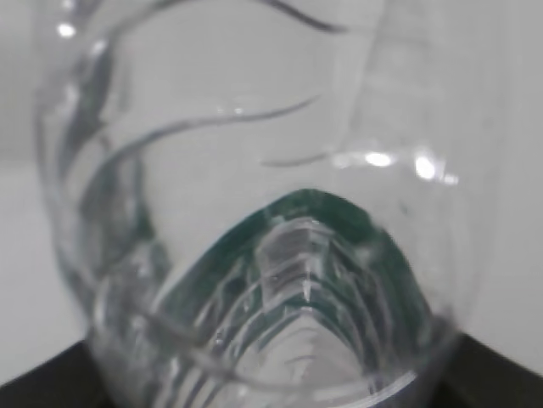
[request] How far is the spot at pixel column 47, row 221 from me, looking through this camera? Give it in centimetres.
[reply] 26.5 centimetres
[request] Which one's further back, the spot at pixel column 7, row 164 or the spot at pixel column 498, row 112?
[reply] the spot at pixel column 498, row 112
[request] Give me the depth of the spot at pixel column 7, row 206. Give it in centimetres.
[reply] 24.1 centimetres
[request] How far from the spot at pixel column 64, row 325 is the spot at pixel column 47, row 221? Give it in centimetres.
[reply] 9.3 centimetres
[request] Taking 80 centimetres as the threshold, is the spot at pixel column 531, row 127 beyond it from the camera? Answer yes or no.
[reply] no
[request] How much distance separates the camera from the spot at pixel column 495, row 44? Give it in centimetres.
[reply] 39.5 centimetres
